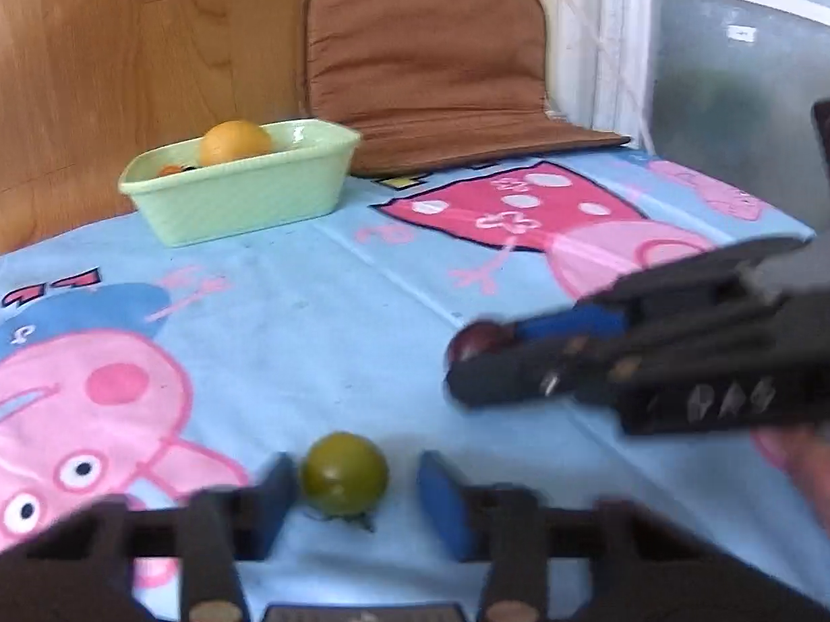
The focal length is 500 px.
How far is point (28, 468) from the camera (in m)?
0.165
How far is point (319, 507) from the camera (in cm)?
14.4
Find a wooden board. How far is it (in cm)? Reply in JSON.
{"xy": [47, 41], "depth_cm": 31.6}
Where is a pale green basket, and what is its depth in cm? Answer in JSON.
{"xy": [243, 182], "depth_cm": 30.0}
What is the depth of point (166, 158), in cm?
40.4
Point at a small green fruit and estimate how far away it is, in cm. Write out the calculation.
Location: (343, 474)
Edges: (327, 519), (360, 436)
Size in the image = √((360 − 327)² + (519 − 436)²) = 89 px
True size ≈ 2.7 cm
Depth = focal length × true size ÷ size in the image = 500 × 2.7 ÷ 89 = 15.2 cm
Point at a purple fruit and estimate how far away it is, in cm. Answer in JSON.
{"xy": [476, 340], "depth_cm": 16.5}
